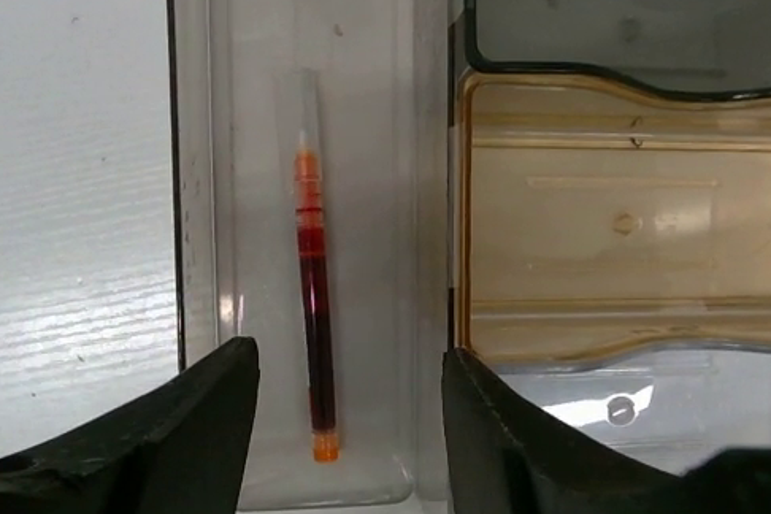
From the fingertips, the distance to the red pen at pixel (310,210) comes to 0.09 m.
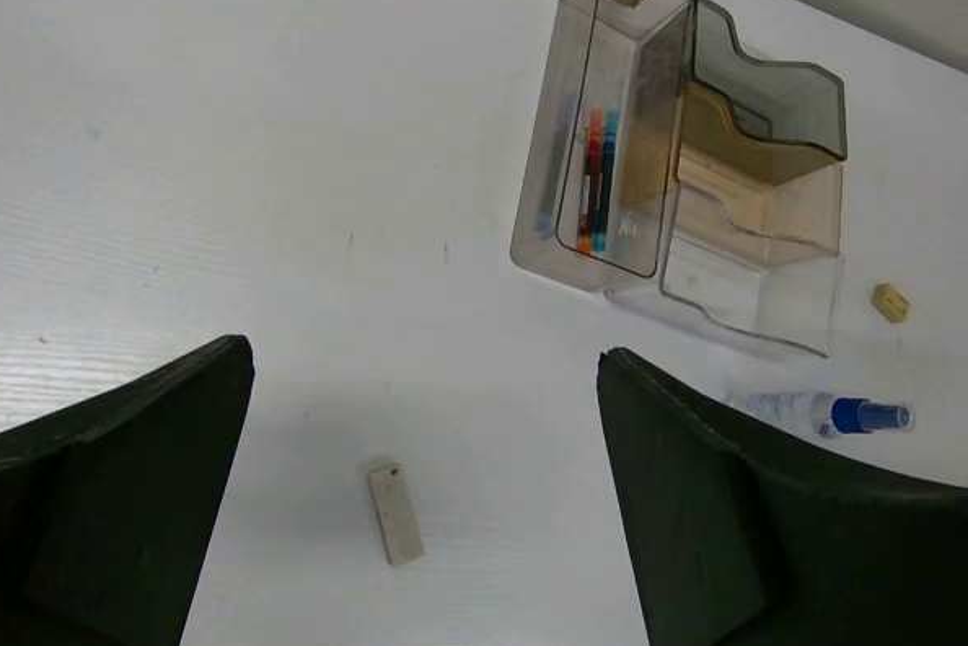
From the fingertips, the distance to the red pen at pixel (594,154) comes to 0.36 m.
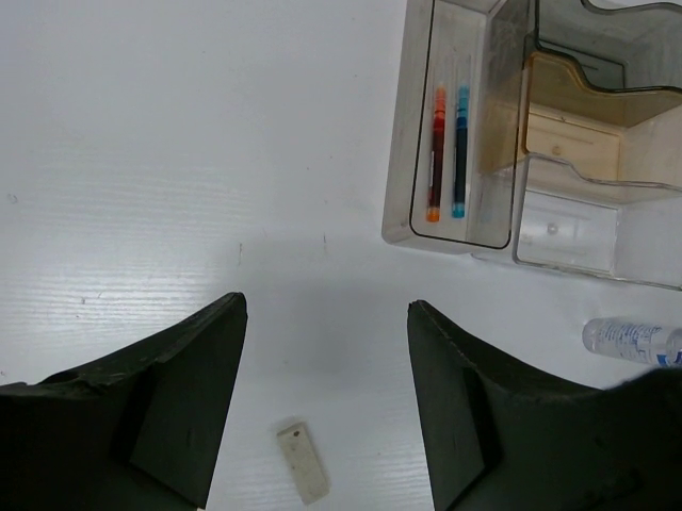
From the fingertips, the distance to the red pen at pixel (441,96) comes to 0.27 m.
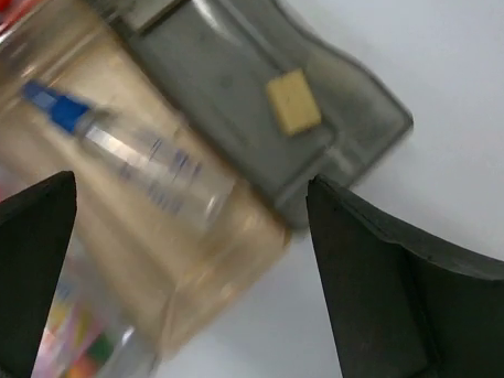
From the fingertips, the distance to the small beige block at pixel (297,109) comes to 0.12 m.
